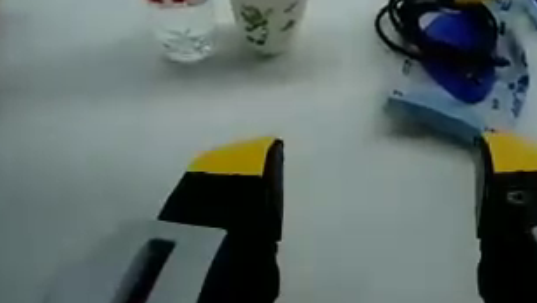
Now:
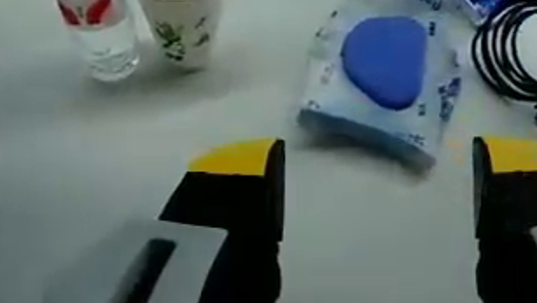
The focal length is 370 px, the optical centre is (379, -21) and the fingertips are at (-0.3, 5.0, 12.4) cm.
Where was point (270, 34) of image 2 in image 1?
[349, 23]
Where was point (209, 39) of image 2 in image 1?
[293, 25]
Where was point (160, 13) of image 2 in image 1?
out of view
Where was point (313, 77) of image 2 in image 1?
[396, 68]
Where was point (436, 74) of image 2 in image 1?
[506, 71]
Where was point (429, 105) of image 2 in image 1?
[501, 100]
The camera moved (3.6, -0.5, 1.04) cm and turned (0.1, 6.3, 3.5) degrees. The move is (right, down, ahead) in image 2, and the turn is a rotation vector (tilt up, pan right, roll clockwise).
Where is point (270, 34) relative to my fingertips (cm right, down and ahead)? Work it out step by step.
Same point in image 1: (349, 23)
Lens distortion: too large to triangulate
Depth ≈ 32.2 cm
Right of the camera ≈ -9.9 cm
Down from the camera ≈ 4.9 cm
From the fingertips = (right, down, depth) − fingertips = (-9.9, 4.9, 32.2) − (-0.3, 5.0, 12.4) = (-9.6, -0.1, 19.8) cm
If I closed now, would that point be between the fingertips? no
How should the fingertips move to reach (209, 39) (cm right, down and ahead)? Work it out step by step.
Same point in image 1: (293, 25)
Lens distortion: too large to triangulate
Depth ≈ 25.6 cm
Right of the camera ≈ -12.9 cm
Down from the camera ≈ 4.5 cm
From the fingertips = (right, down, depth) − fingertips = (-12.9, 4.5, 25.6) − (-0.3, 5.0, 12.4) = (-12.6, -0.5, 13.2) cm
If I closed now, would that point be between the fingertips? no
